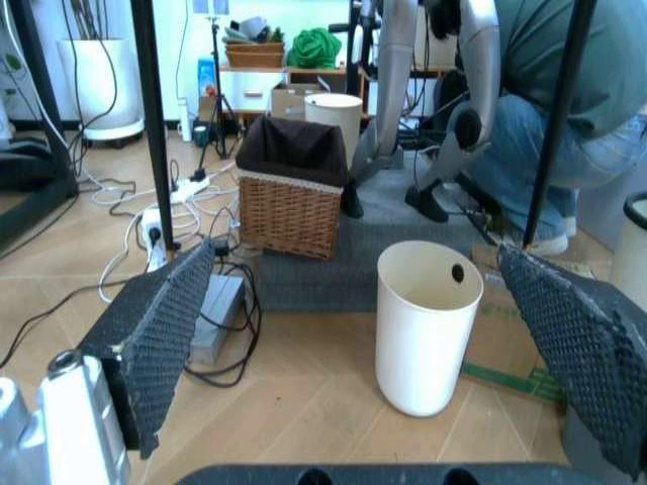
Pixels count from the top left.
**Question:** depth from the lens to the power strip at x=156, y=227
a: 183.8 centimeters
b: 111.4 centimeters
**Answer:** b: 111.4 centimeters

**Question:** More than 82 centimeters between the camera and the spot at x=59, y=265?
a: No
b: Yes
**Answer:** b: Yes

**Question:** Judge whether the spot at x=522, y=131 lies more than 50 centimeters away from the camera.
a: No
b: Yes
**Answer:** b: Yes

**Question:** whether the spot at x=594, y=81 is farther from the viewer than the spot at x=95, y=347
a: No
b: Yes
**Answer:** b: Yes

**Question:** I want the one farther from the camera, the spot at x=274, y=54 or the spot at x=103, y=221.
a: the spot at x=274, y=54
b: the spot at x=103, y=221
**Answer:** a: the spot at x=274, y=54

